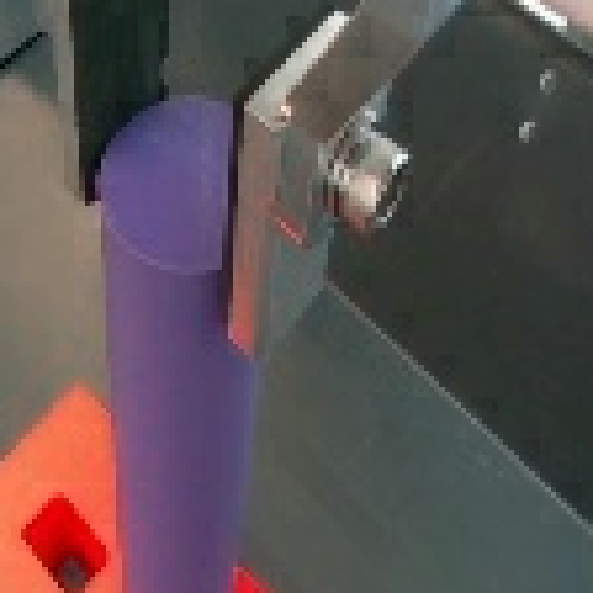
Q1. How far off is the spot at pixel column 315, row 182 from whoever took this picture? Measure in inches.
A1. 4.8

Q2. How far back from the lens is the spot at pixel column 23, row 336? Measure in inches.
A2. 18.0

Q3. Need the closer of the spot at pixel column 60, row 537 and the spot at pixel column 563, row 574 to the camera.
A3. spot at pixel column 60, row 537

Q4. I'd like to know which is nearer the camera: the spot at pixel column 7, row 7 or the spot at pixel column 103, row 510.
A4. spot at pixel column 103, row 510

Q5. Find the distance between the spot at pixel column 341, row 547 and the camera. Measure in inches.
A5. 16.6

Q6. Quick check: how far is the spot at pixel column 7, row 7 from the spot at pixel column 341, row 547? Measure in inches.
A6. 14.3

